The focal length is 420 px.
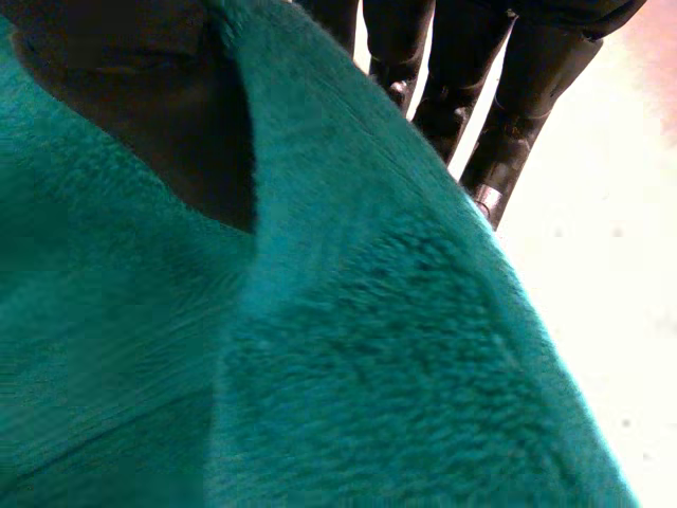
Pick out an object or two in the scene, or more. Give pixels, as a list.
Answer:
- towel (318,350)

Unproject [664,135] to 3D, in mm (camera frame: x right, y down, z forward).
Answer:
(736, -255, 920)

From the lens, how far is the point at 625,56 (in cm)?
96.0

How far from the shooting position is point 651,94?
93.8 centimetres

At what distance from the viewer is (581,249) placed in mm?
927

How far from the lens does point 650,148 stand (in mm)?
923

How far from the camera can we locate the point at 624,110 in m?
0.947

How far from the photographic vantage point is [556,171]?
0.961 m

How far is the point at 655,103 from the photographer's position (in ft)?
3.074

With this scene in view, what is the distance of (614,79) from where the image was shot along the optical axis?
3.145 ft
